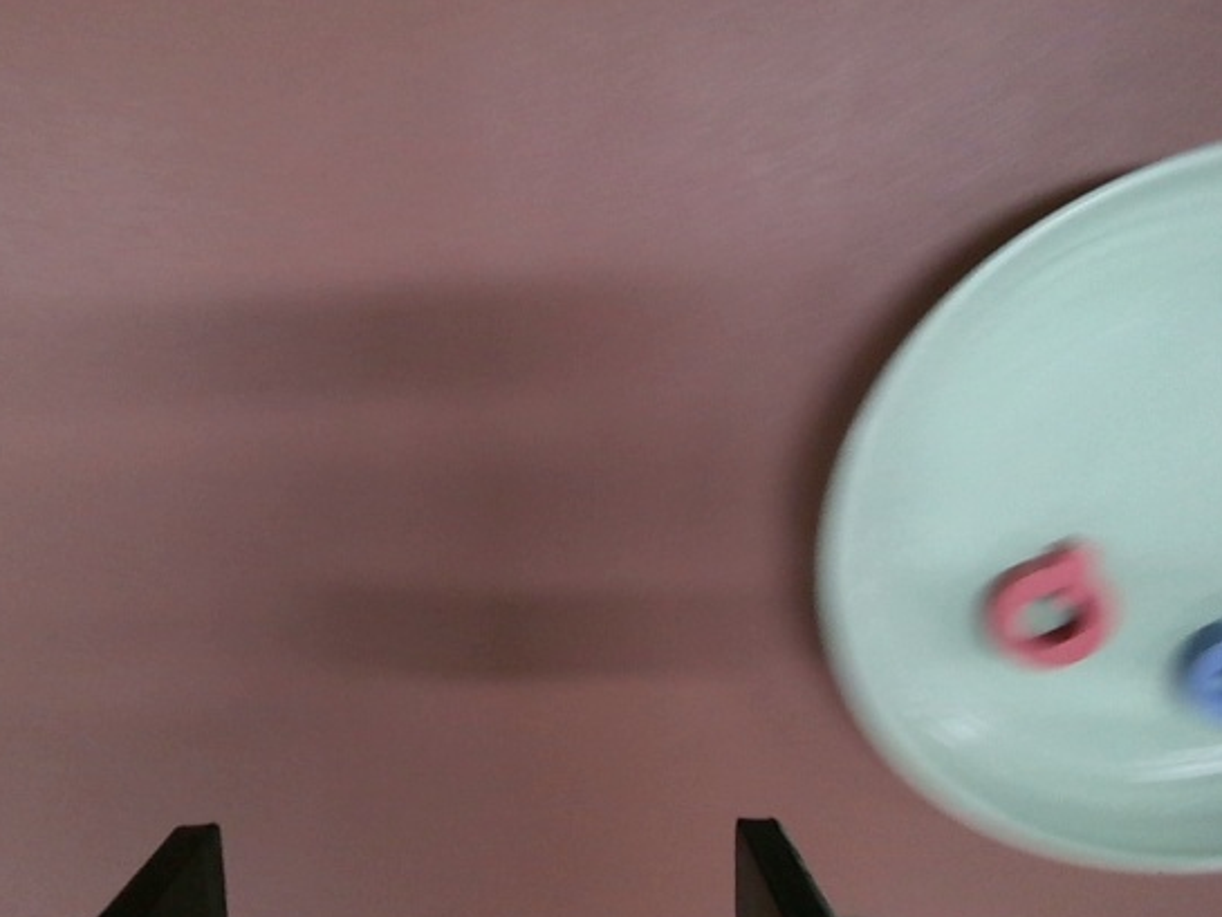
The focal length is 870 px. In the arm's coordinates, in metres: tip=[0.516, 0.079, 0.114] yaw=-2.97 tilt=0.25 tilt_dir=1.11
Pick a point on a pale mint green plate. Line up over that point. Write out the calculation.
Pale mint green plate: at (1066, 402)
Where the gripper would land: (553, 592)
Error right in the image ≈ 0.141 m
Error up in the image ≈ 0.064 m
Image right, in the arm's axes = (cos(yaw), sin(yaw)) = (cos(-2.97), sin(-2.97)) = (-0.985, -0.171)
Image up, in the arm's axes = (-sin(yaw), cos(yaw)) = (0.171, -0.985)
Move = error right · image right + error up · image up = 0.141 · (-0.985, -0.171) + 0.064 · (0.171, -0.985) = (-0.128, -0.087) m
Goal = tip + move = (0.516, 0.079) + (-0.128, -0.087) = (0.388, -0.008) m
Distance to move = √((-0.128)² + (-0.087)²) = 0.155 m
Lined up before the move (within 0.02 m)? 0.155 ≥ 0.02, so no
